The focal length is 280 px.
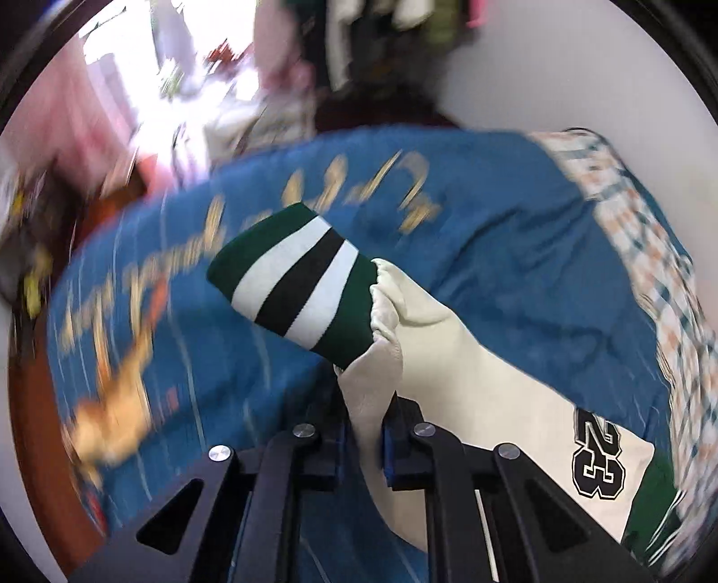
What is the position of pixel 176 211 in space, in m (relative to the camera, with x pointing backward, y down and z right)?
(-0.235, -0.098, -0.199)

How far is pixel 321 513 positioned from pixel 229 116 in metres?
1.401

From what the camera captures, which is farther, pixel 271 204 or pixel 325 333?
pixel 271 204

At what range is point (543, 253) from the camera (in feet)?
0.911

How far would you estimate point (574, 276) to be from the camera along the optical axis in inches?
10.87

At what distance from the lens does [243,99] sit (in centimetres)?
99.2

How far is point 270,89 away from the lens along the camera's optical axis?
3.409ft

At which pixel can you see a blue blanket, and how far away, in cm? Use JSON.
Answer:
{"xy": [515, 233], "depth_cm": 27.8}

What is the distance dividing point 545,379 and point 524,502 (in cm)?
23.9

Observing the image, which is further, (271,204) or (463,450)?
(271,204)

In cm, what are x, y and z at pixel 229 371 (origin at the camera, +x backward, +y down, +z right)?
(-18.4, 5.2, -9.8)

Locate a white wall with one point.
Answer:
(560, 67)

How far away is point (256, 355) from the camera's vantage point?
0.192 m

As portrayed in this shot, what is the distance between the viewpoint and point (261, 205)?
0.819 feet

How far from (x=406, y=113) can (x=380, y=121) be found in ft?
0.630

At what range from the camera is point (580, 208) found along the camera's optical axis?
33.0 cm

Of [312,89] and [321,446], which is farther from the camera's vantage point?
[312,89]

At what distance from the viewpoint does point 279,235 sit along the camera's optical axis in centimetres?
8.4

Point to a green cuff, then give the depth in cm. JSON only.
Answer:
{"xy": [295, 278], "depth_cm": 8.0}

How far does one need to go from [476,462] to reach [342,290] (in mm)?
66
